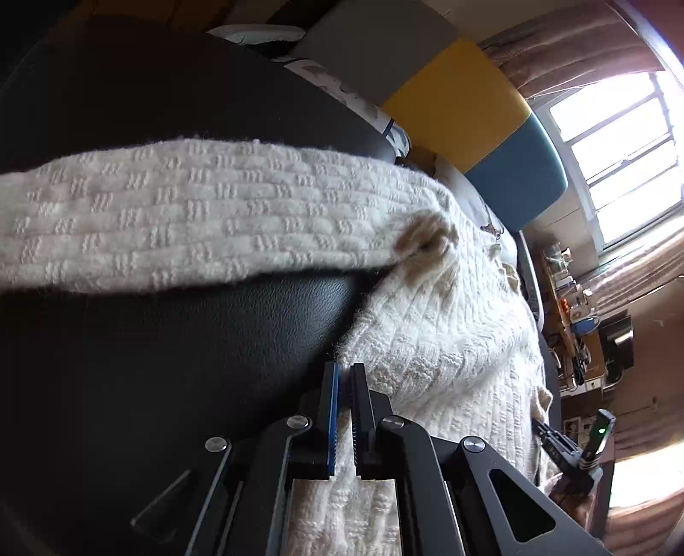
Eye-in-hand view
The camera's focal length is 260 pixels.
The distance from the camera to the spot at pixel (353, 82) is 631 millimetres.
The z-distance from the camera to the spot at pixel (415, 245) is 182 millimetres.
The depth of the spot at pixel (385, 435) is 71 millimetres.
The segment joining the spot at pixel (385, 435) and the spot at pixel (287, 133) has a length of 259 millimetres.
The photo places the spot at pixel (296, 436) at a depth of 69 millimetres.
